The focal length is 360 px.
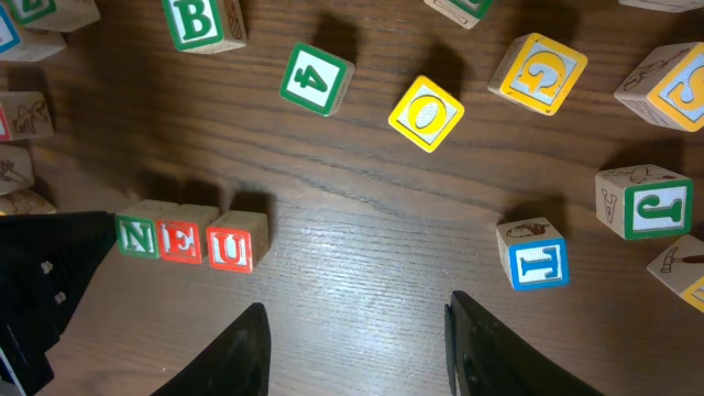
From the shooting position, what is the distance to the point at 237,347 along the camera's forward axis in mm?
70

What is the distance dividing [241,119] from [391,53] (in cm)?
10.3

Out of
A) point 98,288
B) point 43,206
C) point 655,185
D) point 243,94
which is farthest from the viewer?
point 98,288

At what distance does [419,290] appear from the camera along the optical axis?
0.823 ft

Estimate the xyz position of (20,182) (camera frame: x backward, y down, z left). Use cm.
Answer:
(-26.3, -1.1, 24.4)

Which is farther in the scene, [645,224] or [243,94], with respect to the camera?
[243,94]

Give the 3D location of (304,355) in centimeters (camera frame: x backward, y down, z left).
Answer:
(-28.7, 12.9, 3.6)

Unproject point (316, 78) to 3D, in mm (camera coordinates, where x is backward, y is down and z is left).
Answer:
(-187, -62, 17)

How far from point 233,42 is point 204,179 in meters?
0.098

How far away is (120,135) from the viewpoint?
9.84 inches

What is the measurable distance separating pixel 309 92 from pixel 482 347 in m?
0.156

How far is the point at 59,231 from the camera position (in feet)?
0.658

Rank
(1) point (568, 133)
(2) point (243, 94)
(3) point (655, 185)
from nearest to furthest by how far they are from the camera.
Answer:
(3) point (655, 185) → (1) point (568, 133) → (2) point (243, 94)

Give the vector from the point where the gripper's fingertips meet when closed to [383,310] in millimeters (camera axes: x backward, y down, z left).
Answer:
(-166, 49, -26)

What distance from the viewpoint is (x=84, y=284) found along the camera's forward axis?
0.214 m

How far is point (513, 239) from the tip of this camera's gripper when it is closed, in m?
0.145

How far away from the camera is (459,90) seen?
0.673 ft

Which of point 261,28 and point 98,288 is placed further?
point 98,288

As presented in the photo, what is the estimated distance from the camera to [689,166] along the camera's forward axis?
0.648 ft

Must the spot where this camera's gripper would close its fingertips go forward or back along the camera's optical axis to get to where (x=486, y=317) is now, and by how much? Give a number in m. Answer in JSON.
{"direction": "back", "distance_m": 0.019}

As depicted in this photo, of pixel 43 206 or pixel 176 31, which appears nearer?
pixel 176 31

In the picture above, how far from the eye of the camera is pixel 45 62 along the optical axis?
24.1cm

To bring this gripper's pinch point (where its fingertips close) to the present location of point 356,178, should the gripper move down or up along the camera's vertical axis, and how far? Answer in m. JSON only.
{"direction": "up", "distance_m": 0.046}

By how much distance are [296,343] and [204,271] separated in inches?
3.64

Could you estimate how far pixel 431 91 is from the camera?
18.0 cm

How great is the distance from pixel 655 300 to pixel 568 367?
73 millimetres

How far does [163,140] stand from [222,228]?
79 mm
